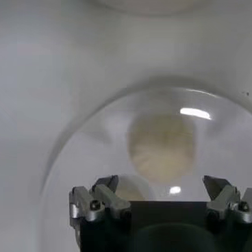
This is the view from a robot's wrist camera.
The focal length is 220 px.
The distance between the lens and pixel (24, 193) is 27.1 centimeters.
The estimated depth of the baozi at (161, 145) from the camera is 26.6 centimeters.
The picture puts pixel (39, 172) at a depth of 27.2 centimeters.
The estimated distance from pixel (33, 55) to the baozi at (161, 145) is 18.8 centimeters.
Measured point to point, pixel (24, 193) and pixel (164, 142) are 17.2 centimeters apart.
The distance between the camera and pixel (93, 57) comes out to 28.1 centimeters.
The distance from the camera to pixel (164, 142) is 26.6 centimeters.
